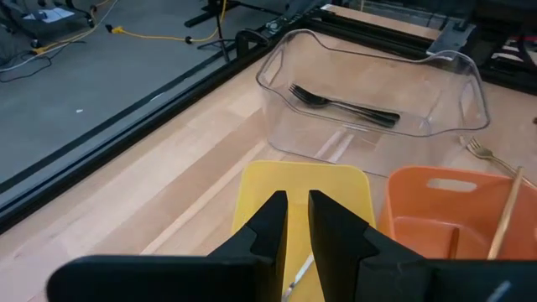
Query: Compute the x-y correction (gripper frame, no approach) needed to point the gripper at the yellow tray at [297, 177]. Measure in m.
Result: Right: 0.018 m, down: 0.071 m
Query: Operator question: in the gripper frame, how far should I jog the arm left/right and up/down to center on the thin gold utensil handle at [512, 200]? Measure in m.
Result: Right: 0.209 m, down: 0.068 m
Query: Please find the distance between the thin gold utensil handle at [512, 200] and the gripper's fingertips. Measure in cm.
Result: 25.0 cm
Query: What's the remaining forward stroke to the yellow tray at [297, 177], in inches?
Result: 7.0 in
